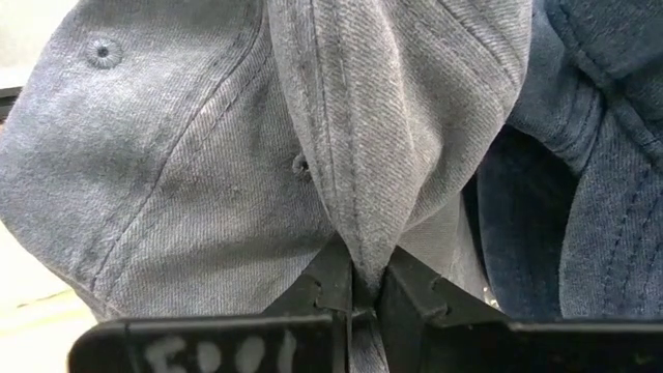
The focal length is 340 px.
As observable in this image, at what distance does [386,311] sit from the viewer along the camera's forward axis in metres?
0.084

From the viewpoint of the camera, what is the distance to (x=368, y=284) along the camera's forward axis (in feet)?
0.284

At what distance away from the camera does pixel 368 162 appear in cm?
8.2

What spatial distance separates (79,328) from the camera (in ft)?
0.915

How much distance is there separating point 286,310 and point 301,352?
25 millimetres

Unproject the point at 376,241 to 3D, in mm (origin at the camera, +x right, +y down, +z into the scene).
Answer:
(11, 13, 84)

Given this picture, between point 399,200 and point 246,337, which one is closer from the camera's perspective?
point 246,337

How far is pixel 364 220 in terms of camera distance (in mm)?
83

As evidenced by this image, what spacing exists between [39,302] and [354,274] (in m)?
0.318

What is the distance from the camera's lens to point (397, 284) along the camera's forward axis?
0.245 feet

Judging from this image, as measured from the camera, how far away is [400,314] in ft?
0.240

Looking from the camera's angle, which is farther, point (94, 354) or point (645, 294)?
point (645, 294)

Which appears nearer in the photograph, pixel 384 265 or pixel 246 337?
pixel 246 337

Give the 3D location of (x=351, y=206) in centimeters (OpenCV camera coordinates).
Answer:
(0.4, 0.4, 8.3)

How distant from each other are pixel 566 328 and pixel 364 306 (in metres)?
0.059

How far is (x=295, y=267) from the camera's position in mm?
113

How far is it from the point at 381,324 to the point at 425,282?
0.025 meters

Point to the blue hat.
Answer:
(601, 155)
